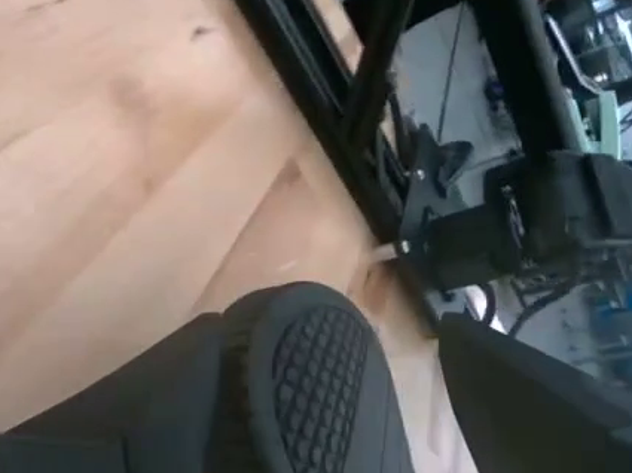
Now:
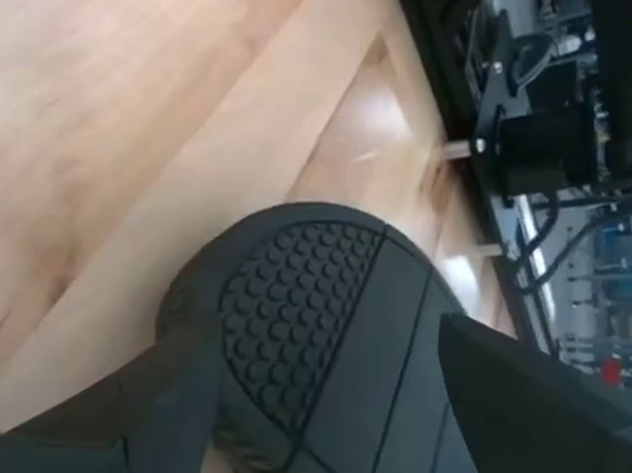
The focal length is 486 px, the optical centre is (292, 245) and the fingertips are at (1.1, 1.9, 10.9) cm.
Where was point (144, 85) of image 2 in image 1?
[32, 231]
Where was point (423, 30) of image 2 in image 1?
[335, 149]
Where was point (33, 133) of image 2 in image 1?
out of view
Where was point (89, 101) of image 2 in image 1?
out of view
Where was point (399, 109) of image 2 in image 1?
[320, 221]
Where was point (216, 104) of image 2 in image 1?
[107, 242]
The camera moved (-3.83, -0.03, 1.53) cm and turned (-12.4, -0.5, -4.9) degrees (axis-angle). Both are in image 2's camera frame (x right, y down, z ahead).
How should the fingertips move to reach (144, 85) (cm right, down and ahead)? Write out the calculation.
Same point in image 1: (32, 231)
Lens distortion: small
Without the rotation = (32, 231) rotated by (12.4, 0.5, 4.9) degrees = (35, 101)
Disparity in x = 35 - 144 = -109 px
Pixels from centre = 35 - 292 = -257 px
Depth = (focal length * move right - pixels from centre * move ahead) / disparity = (486 * (-3.83) - (-257) * 1.53) / (-109) = (-1861.38 - (-393.21)) / (-109) = -1468.17 / (-109) = 13.5 cm
Right of the camera = (x - centre x) * depth / focal length = (144 - 292) * 13.5 / 486 = -4.1 cm
Down from the camera = (y - centre y) * depth / focal length = (85 - 245) * 13.5 / 486 = -4.4 cm
From the fingertips = (right, down, depth) - fingertips = (-4.1, -4.4, 13.5) - (1.1, 1.9, 10.9) = (-5.2, -6.3, 2.6) cm
Would the fingertips close on that exact spot? no
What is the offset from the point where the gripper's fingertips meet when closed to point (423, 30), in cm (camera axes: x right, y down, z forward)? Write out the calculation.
Same point in image 1: (335, 149)
Lens distortion: small
Without the rotation = (335, 149) rotated by (12.4, 0.5, 4.9) degrees = (356, 38)
Disparity in x = 356 - 423 = -67 px
Pixels from centre = 356 - 292 = 64 px
Depth = (focal length * move right - pixels from centre * move ahead) / disparity = (486 * (-3.83) - 64 * 1.53) / (-67) = (-1861.38 - 97.92) / (-67) = -1959.3 / (-67) = 29.2 cm
Right of the camera = (x - centre x) * depth / focal length = (423 - 292) * 29.2 / 486 = 7.9 cm
Down from the camera = (y - centre y) * depth / focal length = (30 - 245) * 29.2 / 486 = -12.9 cm
From the fingertips = (right, down, depth) - fingertips = (7.9, -12.9, 29.2) - (1.1, 1.9, 10.9) = (6.8, -14.8, 18.3) cm
Would the fingertips close on that exact spot? no
